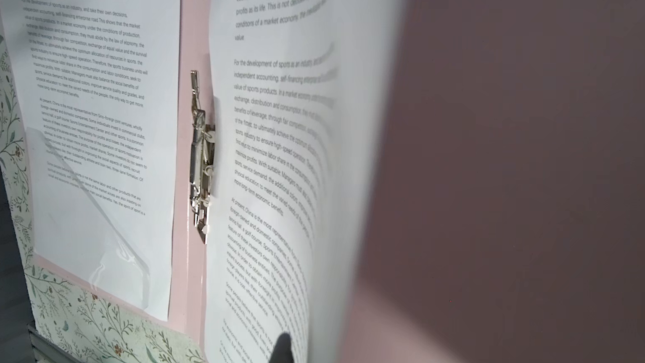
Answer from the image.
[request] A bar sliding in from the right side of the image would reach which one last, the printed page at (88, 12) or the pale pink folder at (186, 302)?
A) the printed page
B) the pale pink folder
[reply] A
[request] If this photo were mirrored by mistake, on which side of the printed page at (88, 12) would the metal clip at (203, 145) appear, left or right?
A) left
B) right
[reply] A
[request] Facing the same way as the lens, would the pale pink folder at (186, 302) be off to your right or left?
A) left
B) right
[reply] A
